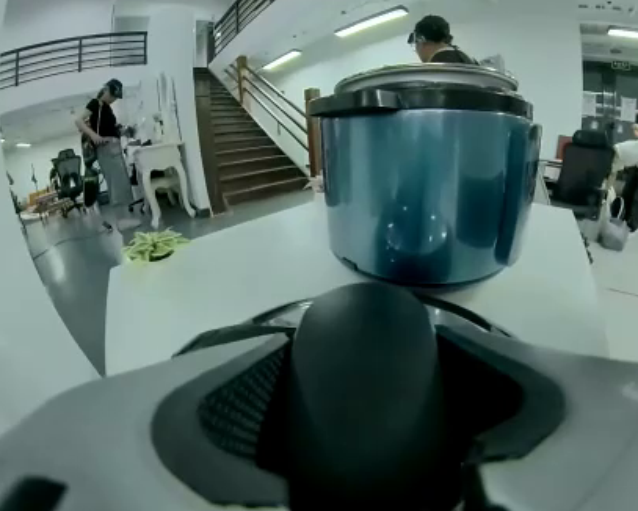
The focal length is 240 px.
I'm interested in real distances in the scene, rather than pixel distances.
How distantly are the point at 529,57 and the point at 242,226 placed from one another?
3.39 m

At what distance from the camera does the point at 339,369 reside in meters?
0.09

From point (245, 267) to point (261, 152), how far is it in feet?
10.76

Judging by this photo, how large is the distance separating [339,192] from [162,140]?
322.8 cm

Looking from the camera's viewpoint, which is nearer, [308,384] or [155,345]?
[308,384]

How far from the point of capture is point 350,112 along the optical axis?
16.5 centimetres

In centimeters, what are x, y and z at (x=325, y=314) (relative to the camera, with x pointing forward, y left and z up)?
(11.4, -0.3, -2.8)

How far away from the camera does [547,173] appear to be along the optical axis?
162.2cm

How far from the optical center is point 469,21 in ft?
5.49

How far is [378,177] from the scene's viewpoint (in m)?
0.18

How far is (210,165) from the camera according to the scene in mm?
2137

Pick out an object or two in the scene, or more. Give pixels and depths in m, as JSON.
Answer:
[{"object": "black knob", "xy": [366, 373], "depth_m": 0.089}, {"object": "blue pot", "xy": [428, 192], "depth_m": 0.168}]

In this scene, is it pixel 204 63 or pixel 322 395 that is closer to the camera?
pixel 322 395

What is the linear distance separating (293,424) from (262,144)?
3752mm

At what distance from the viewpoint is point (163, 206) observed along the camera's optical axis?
287.8 cm

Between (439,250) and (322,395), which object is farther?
(439,250)

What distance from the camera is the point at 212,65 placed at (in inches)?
175.27

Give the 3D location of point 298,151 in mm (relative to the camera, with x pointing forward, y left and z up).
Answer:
(3307, 331, 1537)
